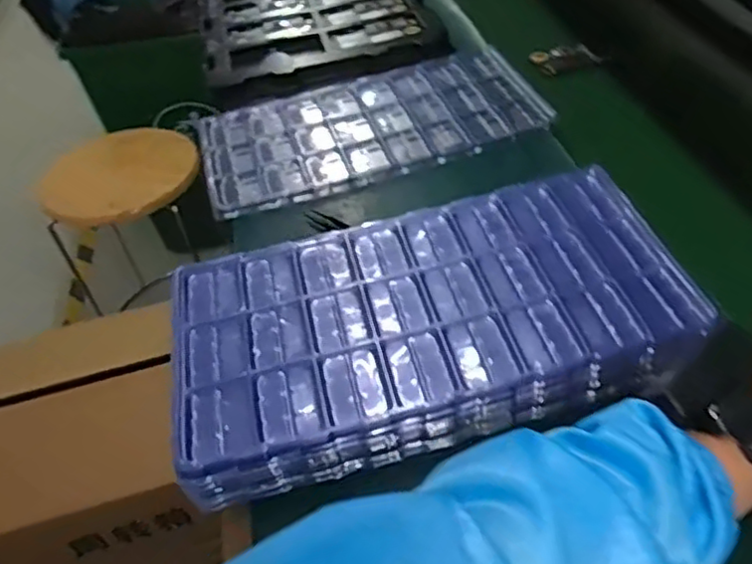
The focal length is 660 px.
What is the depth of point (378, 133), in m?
0.770
